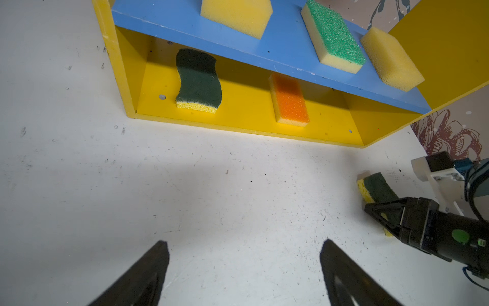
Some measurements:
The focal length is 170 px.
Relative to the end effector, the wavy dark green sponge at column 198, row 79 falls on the left.
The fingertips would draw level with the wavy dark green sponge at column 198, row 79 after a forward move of 24.5 centimetres.
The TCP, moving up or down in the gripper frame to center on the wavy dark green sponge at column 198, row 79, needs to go 5.7 centimetres up.
